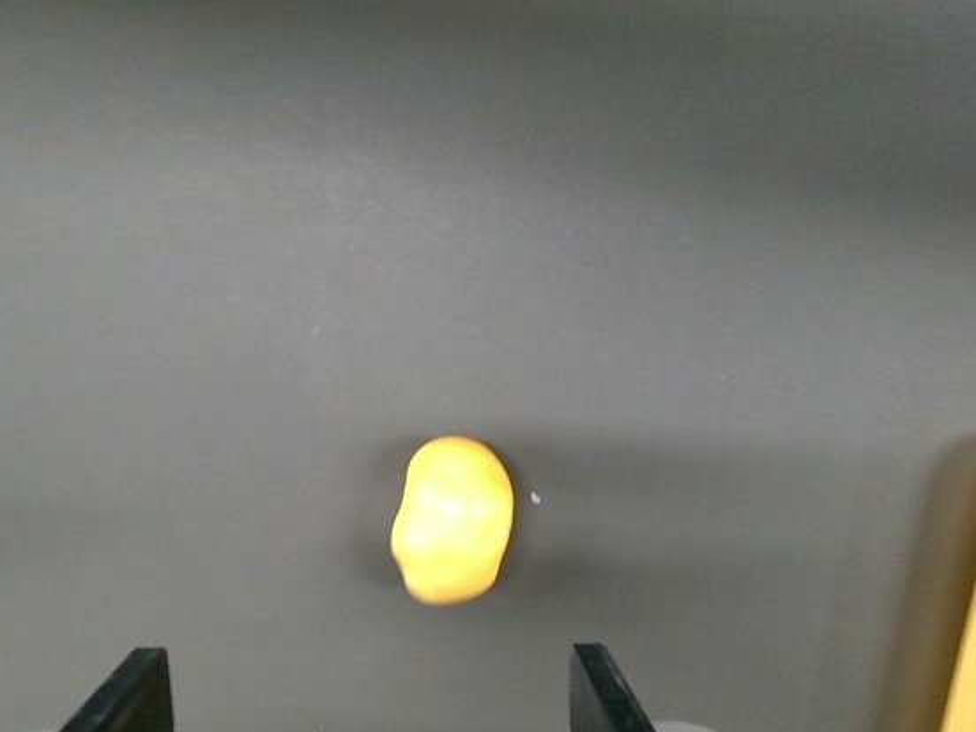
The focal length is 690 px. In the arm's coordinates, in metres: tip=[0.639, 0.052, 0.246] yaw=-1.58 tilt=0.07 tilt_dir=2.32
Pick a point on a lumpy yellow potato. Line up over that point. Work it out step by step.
Lumpy yellow potato: at (451, 529)
Going straight down, the gripper lands at: (417, 492)
Offset right in the image ≈ 0.019 m
Offset up in the image ≈ -0.019 m
Image right, in the arm's axes = (cos(yaw), sin(yaw)) = (cos(-1.58), sin(-1.58)) = (-0.009, -1.000)
Image up, in the arm's axes = (-sin(yaw), cos(yaw)) = (1.000, -0.009)
Move = offset right × image right + offset up × image up = 0.019 × (-0.009, -1.000) + (-0.019) × (1.000, -0.009) = (-0.019, -0.019) m
Target = tip + move = (0.639, 0.052) + (-0.019, -0.019) = (0.620, 0.033) m
Distance to move = √((-0.019)² + (-0.019)²) = 0.027 m
Lined up to begin with (within 0.02 m)? 0.027 ≥ 0.02, so no
